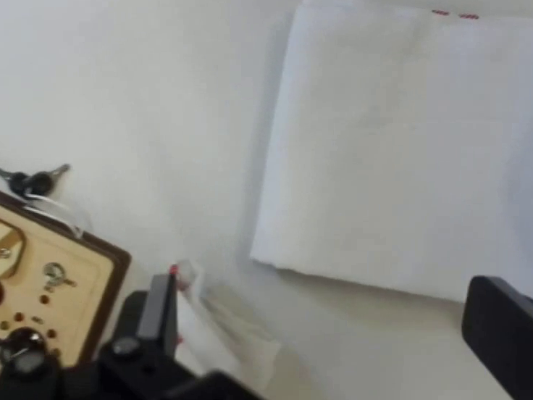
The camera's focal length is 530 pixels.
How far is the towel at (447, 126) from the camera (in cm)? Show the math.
True size ≈ 15.1 cm
Opposite edges: (419, 293), (467, 15)
Size in the image = sqrt((467 - 419)^2 + (293 - 15)^2) = 282 px
Depth = focal length * true size / size in the image = 530 * 15.1 / 282 = 28.4 cm
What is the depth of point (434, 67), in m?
0.288
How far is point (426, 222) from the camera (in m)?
0.295
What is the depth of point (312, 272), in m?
0.296
